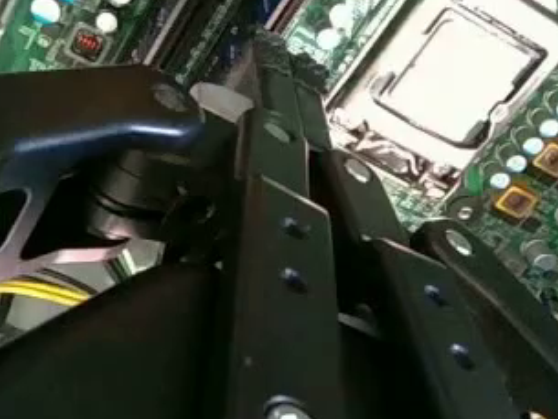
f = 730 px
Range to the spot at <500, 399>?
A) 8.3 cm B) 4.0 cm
A
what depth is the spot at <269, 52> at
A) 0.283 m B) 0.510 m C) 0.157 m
C
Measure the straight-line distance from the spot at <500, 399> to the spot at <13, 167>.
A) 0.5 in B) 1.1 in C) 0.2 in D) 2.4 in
D
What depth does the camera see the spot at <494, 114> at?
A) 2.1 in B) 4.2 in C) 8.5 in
C
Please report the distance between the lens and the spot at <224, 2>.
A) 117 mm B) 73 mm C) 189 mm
C
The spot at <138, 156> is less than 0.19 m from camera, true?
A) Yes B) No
A
